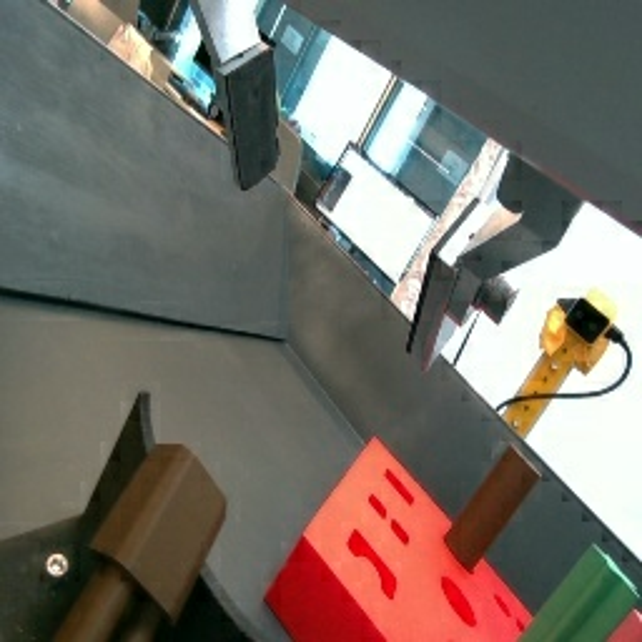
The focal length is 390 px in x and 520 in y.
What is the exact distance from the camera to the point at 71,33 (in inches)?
14.30

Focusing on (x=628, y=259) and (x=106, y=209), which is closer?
(x=106, y=209)

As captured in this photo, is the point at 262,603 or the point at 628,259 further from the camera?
the point at 628,259

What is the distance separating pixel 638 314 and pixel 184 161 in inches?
90.12

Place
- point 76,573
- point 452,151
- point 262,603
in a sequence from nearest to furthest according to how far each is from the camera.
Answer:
point 76,573, point 262,603, point 452,151

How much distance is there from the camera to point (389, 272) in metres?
2.386

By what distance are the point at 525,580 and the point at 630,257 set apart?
2068mm

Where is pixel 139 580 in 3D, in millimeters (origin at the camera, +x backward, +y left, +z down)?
(-141, 64, 71)

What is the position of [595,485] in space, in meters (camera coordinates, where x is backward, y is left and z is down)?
(-2.140, -1.556, 0.681)

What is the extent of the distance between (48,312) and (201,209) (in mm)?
220

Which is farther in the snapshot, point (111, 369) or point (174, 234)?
point (174, 234)

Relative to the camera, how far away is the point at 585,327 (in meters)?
0.526

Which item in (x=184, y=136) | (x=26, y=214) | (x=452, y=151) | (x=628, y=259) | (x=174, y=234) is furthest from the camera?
(x=452, y=151)

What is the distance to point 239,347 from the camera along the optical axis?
0.522 meters

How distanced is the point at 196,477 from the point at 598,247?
2463 millimetres

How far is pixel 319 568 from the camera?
0.254m

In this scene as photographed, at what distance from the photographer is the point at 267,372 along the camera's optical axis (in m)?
0.524

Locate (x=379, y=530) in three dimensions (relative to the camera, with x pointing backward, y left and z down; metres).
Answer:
(-0.326, -0.055, 0.131)

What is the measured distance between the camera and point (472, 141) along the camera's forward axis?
4056mm

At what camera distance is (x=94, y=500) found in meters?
0.212

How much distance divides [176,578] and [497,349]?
2.309 m

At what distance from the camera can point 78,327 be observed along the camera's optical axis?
1.090ft

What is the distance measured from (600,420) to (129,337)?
2.586m
